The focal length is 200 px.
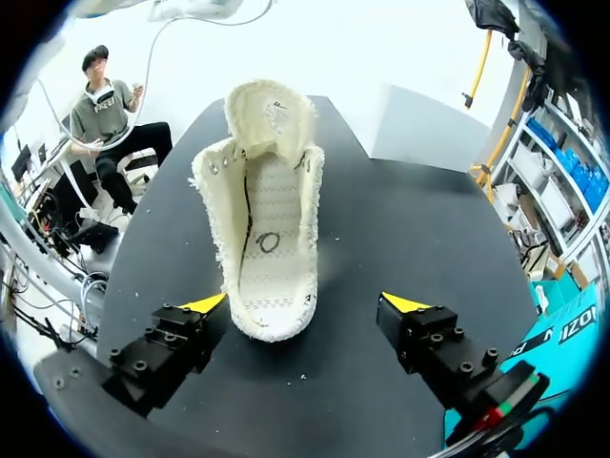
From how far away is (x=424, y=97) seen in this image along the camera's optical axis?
8.97 inches

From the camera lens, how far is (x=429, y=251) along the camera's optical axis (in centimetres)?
21.9

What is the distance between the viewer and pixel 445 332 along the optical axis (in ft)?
0.198

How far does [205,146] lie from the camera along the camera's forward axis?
1.051 ft

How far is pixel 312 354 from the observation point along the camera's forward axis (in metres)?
0.144

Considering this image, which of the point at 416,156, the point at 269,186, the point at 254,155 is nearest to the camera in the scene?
the point at 254,155

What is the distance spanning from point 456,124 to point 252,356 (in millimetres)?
457

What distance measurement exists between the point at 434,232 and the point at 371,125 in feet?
0.680

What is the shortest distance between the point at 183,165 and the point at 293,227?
0.232m

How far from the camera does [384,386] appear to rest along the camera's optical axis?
0.408 ft

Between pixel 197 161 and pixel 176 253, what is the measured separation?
0.115m

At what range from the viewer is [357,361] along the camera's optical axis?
0.462 feet

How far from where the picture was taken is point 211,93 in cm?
115.3

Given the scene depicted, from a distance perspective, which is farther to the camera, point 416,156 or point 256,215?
point 416,156

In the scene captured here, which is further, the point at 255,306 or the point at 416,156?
the point at 416,156

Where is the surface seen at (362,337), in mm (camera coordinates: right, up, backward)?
(50, -98, -155)

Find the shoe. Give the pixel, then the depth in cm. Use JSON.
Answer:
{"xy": [262, 248], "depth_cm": 19.1}

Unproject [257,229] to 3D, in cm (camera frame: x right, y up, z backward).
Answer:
(-5.0, -0.2, -20.4)
